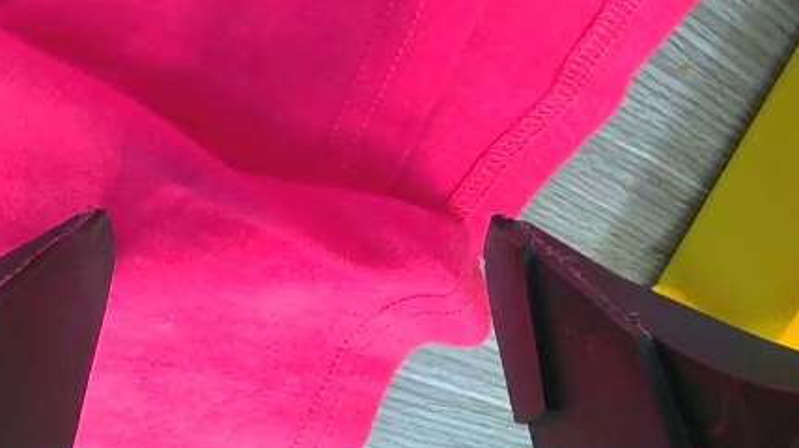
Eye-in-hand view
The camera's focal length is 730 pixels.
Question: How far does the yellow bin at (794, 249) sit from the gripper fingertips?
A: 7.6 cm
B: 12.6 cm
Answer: B: 12.6 cm

